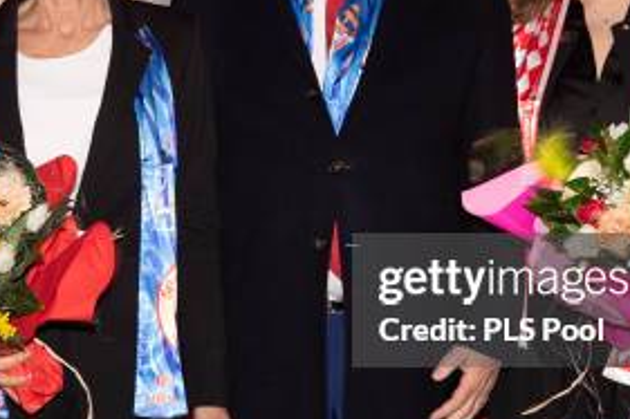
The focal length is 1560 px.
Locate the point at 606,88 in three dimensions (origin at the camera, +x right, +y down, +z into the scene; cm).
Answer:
(65, -27, 354)

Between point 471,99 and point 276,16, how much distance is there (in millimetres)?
450

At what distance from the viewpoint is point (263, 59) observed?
3315 mm

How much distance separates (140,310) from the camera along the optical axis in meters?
3.10

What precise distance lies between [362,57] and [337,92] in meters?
0.09

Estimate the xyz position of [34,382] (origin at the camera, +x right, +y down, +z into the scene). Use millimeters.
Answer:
(-527, 325, 2936)

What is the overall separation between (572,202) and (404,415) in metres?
0.57

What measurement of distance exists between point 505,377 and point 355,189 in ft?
1.91

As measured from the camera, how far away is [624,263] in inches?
120

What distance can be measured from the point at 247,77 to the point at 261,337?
550 millimetres

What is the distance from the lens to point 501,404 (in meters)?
3.48

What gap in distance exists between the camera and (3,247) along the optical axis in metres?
2.73

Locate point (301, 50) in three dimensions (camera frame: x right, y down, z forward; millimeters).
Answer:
(-28, -335, 3292)

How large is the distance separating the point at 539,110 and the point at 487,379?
0.65 metres

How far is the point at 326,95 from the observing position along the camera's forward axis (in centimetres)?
327

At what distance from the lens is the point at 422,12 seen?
3.32 metres

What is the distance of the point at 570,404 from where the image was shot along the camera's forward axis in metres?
3.38

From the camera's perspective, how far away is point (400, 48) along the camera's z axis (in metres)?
3.28

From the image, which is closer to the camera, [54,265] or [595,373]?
[54,265]
